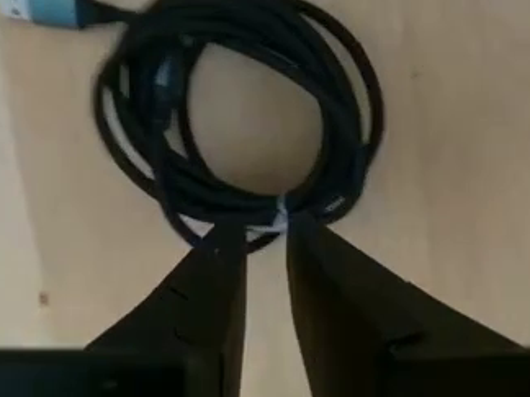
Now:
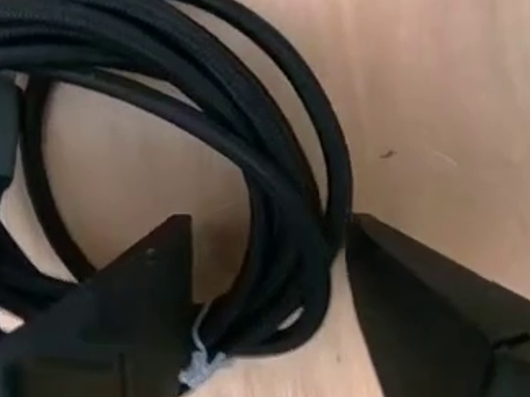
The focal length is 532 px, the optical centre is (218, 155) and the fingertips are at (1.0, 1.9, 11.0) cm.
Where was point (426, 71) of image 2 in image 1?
[437, 25]
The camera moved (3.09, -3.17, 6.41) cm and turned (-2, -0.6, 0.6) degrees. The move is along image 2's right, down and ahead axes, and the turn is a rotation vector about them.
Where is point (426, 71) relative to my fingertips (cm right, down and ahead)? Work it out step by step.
Match in image 1: (437, 25)
Lens distortion: small
Without the rotation = (437, 25) rotated by (2, 0.6, -0.6) degrees = (444, 2)
Parallax in y = 2 - 71 = -69 px
Pixels from centre = 2 - 155 = -153 px
Depth = (focal length · move down - pixels from centre · move ahead) / parallax = (532 · (-3.17) - (-153) · 6.41) / (-69) = (-1686.44 - (-980.73)) / (-69) = -705.71 / (-69) = 10.2 cm
Right of the camera = (x - centre x) · depth / focal length = (426 - 218) · 10.2 / 532 = 4.0 cm
Down from the camera = (y - centre y) · depth / focal length = (71 - 155) · 10.2 / 532 = -1.6 cm
From the fingertips = (right, down, depth) - fingertips = (4.0, -1.6, 10.2) - (1.0, 1.9, 11.0) = (3.0, -3.5, -0.8) cm
Would the fingertips close on that exact spot? no
